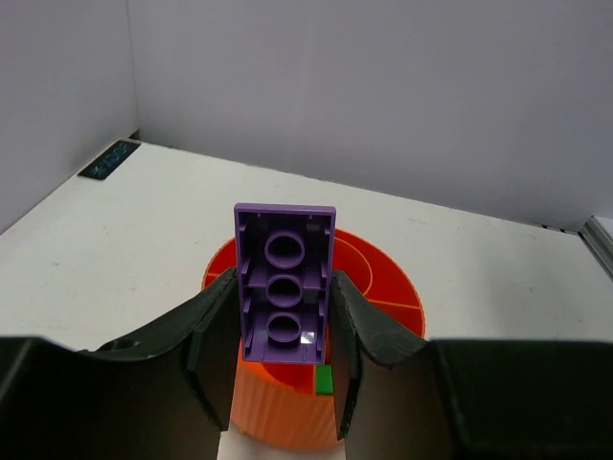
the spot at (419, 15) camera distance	46.2 cm
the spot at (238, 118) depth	56.9 cm
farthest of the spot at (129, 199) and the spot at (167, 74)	the spot at (167, 74)
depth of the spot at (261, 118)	56.4 cm
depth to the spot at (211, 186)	49.0 cm
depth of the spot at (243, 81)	53.4 cm
